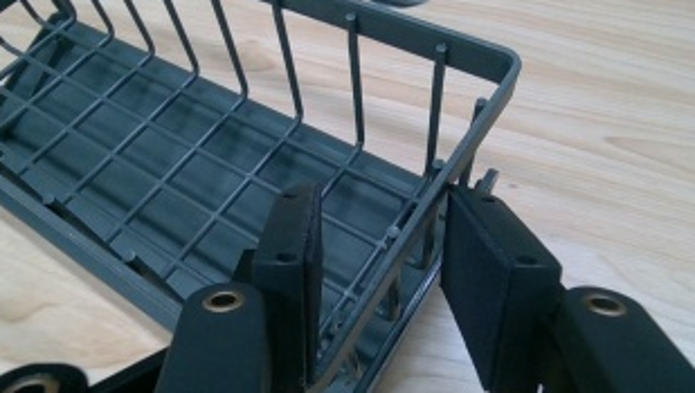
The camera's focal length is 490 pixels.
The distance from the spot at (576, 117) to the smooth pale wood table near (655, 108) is four centimetres.
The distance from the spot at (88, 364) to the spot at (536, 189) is twenty centimetres.
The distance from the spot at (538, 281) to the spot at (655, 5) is twenty-seven centimetres.
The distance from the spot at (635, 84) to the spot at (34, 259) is twenty-nine centimetres.
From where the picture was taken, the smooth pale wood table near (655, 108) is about twenty-three centimetres away.
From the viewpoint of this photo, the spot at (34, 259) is twenty-two centimetres away.
